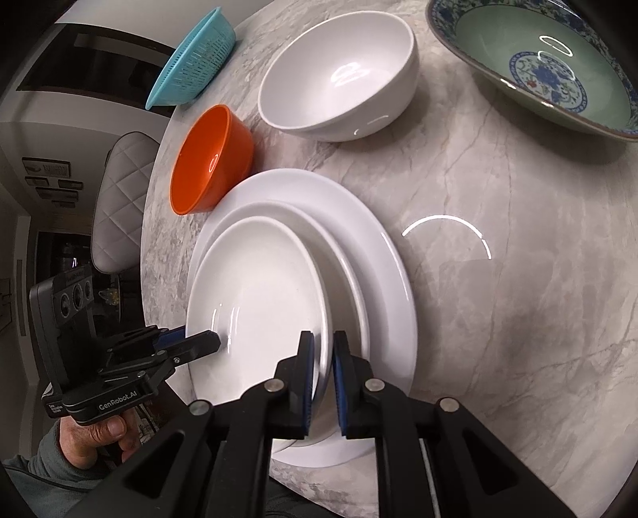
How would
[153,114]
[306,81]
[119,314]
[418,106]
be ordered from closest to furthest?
[418,106] < [306,81] < [153,114] < [119,314]

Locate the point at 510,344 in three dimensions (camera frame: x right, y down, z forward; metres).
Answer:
(0.098, 0.035, 0.095)

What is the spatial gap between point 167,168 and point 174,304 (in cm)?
27.4

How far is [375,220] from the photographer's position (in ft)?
0.40

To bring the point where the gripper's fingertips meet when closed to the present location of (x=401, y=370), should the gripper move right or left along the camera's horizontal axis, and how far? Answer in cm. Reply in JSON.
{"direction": "right", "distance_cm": 4.0}

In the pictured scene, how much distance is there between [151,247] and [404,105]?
469 mm

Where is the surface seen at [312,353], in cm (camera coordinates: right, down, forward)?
(-0.3, 3.5, 10.6)

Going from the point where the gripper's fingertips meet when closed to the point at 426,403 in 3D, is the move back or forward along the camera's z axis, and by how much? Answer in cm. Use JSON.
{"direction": "back", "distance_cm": 5.6}

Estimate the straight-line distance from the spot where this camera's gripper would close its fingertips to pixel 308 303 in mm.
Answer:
28

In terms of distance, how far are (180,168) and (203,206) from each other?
8.7cm

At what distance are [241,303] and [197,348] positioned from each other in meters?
0.05

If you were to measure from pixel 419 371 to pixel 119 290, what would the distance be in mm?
3325

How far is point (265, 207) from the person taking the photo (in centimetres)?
15.1

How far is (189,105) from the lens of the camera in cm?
35.9

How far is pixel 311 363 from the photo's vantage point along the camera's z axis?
0.325 feet

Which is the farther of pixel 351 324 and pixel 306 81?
pixel 306 81

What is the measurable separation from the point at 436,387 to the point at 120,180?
0.91m

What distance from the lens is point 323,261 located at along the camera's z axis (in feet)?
0.40

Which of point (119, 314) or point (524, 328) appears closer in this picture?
point (524, 328)

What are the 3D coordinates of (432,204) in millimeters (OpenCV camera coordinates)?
(63, -40, 121)

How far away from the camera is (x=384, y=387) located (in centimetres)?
7.7

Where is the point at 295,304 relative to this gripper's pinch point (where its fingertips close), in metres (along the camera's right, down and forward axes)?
(-0.017, -0.019, 0.026)

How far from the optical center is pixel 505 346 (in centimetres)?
9.6

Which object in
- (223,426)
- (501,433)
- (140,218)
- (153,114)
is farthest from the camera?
(153,114)

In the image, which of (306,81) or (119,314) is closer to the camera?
(306,81)

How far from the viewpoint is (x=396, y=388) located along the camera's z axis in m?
0.08

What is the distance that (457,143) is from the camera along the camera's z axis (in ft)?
0.36
